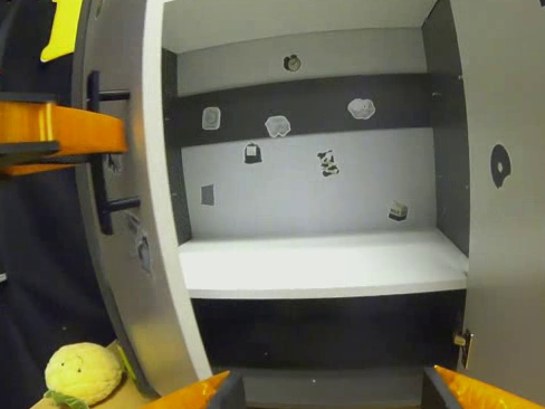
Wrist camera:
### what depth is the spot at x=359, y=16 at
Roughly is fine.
54 cm.

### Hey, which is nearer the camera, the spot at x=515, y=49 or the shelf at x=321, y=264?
The spot at x=515, y=49.

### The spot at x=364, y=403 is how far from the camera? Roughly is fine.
43 cm.

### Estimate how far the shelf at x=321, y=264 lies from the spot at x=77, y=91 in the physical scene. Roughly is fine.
44 cm.

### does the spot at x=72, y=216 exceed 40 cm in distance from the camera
Yes.

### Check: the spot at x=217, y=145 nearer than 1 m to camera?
Yes.

